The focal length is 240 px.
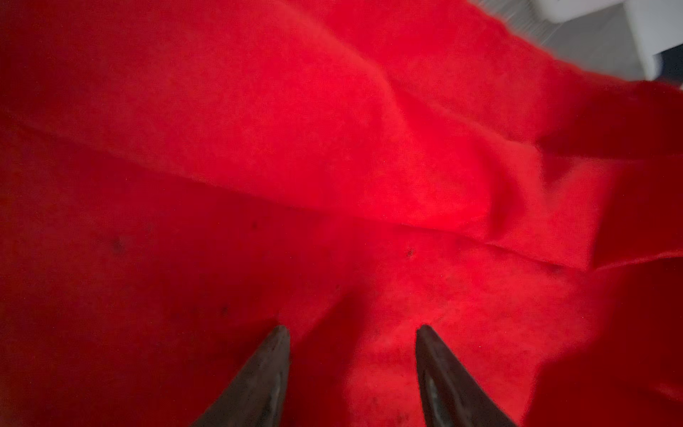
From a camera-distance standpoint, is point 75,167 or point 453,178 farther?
point 453,178

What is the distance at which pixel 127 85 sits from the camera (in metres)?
0.08

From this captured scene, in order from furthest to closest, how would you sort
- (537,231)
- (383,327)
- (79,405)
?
(537,231) > (383,327) > (79,405)

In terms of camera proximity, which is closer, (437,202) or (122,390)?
(122,390)

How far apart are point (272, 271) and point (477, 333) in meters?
0.11

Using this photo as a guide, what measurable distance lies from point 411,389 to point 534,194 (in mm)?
116

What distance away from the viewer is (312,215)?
10.5 cm

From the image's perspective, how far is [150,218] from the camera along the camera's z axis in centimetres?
8.4

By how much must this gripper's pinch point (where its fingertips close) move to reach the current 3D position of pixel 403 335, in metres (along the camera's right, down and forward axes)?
(0.027, 0.007, 0.020)

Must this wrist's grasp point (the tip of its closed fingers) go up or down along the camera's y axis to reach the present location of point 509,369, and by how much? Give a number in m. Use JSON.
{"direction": "down", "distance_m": 0.037}

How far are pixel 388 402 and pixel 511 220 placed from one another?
10.6 cm

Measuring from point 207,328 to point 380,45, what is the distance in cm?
13.5

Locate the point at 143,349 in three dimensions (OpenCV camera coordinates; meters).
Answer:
(-0.069, 0.045, 0.080)

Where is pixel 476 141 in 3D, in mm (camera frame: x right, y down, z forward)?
(68, -32, 126)

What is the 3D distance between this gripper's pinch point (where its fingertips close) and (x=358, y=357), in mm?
17

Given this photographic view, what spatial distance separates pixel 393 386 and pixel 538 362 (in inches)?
3.95

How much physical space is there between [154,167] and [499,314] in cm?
17.6

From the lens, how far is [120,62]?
79mm

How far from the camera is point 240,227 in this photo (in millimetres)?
94

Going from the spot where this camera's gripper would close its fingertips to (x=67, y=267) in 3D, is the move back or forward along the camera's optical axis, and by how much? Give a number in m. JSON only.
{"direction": "back", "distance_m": 0.020}

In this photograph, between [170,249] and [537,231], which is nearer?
[170,249]

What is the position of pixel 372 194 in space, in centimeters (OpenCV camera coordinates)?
(1.1, -0.5, 10.7)

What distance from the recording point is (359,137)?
0.337 feet

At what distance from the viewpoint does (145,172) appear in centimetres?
8.4

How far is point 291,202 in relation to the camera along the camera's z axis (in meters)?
0.10

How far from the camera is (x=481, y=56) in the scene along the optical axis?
150 mm

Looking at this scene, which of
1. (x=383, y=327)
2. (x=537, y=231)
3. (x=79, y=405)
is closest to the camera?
(x=79, y=405)
